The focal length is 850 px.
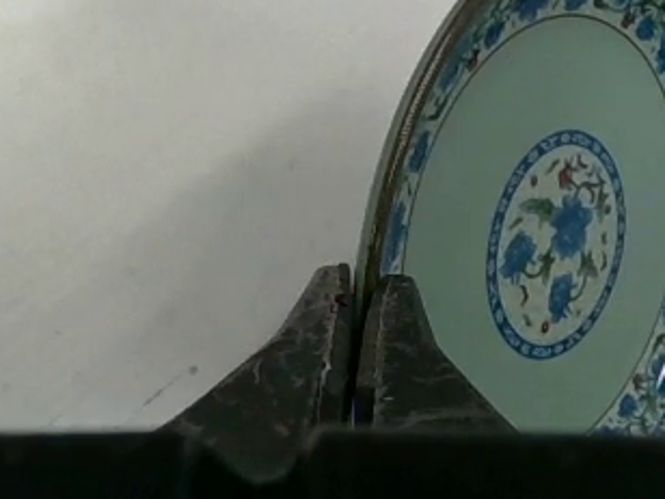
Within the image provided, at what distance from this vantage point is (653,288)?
0.22m

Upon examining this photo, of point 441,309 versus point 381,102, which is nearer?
point 441,309

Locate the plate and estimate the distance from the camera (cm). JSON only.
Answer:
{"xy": [579, 193], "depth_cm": 19.5}

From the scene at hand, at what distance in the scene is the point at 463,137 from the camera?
166mm

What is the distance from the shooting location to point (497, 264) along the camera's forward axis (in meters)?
0.18

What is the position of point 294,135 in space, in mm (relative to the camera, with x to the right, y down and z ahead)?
(-11, -34, 255)

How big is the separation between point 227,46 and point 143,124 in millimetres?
35

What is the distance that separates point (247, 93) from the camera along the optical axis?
0.815 feet

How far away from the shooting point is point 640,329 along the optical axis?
0.723 feet

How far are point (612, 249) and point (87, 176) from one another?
137mm

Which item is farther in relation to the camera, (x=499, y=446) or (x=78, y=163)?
(x=78, y=163)

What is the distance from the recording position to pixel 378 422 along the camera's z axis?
84 mm

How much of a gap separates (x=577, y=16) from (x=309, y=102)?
10.0 centimetres

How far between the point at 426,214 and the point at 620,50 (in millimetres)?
67

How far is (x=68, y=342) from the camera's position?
0.22 metres

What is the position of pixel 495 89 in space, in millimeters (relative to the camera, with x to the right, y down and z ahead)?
(33, -33, 169)

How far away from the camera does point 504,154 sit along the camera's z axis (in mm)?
176

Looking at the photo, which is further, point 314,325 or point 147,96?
point 147,96
